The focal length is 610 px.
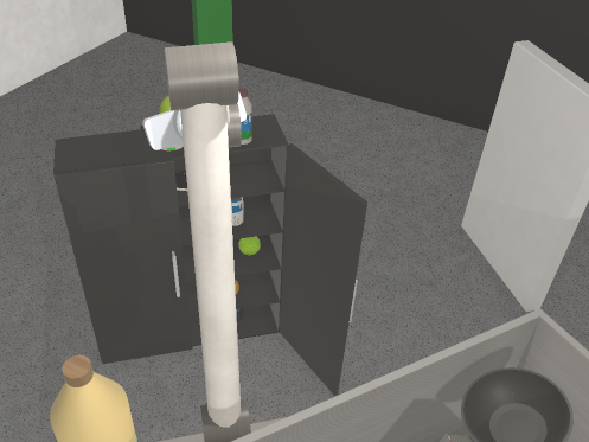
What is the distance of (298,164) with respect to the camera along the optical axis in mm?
1643

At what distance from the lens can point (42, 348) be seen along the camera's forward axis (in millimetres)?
2032

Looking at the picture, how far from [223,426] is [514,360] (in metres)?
0.422

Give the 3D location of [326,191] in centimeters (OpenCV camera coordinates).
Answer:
(7.9, -7.6, 157.6)

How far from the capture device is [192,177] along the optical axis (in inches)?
22.12

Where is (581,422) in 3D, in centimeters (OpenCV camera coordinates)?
(36.6, 26.0, 82.9)

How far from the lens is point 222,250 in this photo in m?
0.608

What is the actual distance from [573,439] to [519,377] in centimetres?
14.1

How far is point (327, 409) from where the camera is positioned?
2.324 ft

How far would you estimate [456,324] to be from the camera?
2.230 m

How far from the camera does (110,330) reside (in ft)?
6.245

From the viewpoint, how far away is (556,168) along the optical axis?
6.632ft

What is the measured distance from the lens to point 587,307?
232.8cm

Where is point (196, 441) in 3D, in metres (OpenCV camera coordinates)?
(-0.148, 0.330, 0.901)
